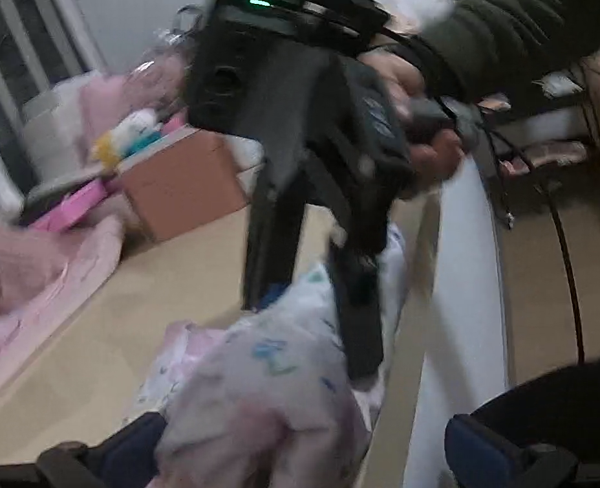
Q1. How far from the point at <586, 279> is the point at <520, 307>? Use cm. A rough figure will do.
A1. 22 centimetres

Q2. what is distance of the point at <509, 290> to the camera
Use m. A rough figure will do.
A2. 1.30 metres

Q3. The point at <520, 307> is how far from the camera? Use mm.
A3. 1222 millimetres

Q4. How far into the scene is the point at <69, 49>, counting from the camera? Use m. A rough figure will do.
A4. 1.16 metres

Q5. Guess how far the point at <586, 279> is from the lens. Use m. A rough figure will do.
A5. 1.19 metres

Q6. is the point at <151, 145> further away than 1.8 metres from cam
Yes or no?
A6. No

